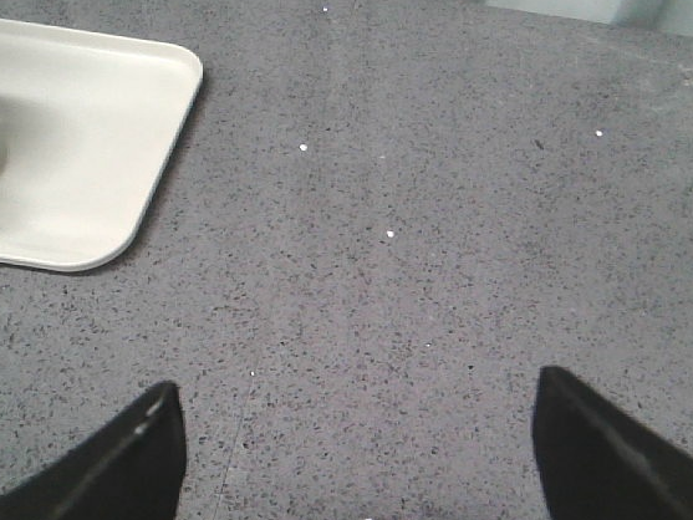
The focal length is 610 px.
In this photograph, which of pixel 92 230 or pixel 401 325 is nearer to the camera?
pixel 401 325

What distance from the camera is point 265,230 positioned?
39.7 centimetres

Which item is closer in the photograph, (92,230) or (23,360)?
(23,360)

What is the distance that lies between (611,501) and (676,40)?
1.956ft

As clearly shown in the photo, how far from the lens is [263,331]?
0.352 metres

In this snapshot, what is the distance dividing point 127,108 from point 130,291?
16.4cm

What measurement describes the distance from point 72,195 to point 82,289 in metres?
0.074

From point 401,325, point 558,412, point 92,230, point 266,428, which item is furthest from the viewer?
point 92,230

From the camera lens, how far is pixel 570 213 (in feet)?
1.383

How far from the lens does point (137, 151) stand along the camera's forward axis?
43.1cm

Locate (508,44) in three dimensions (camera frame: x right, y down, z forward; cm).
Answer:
(14.5, -19.3, 54.2)

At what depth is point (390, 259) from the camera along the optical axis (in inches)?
15.30

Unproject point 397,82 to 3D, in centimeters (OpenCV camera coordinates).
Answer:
(4.2, -14.6, 50.0)

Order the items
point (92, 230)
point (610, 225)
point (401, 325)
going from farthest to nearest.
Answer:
point (610, 225) > point (92, 230) > point (401, 325)

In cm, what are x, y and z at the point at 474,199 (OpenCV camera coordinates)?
(9.0, -4.2, 42.5)

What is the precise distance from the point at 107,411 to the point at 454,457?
18.0 cm

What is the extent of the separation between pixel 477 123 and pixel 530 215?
98 mm

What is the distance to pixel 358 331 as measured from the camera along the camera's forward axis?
35.5 centimetres

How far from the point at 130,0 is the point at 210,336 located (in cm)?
35.6

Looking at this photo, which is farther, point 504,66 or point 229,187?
point 504,66

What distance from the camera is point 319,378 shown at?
0.336m

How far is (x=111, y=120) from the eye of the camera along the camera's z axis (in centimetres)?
44.8

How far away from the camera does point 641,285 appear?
38.7 cm
